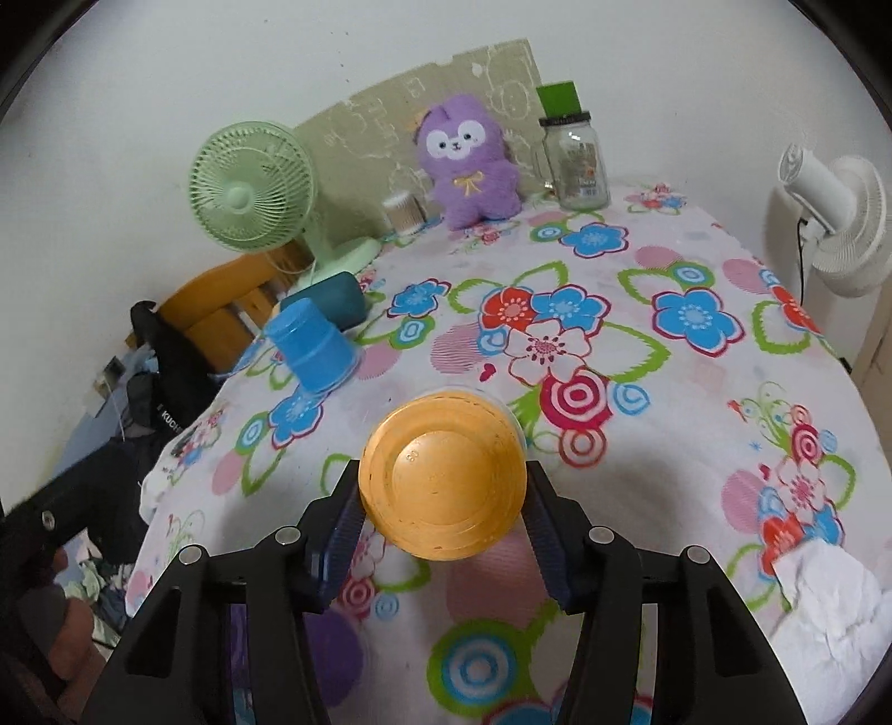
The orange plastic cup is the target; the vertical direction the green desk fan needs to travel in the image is down.
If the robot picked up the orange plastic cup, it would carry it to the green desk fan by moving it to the left in the frame.
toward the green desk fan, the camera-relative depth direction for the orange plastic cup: farther
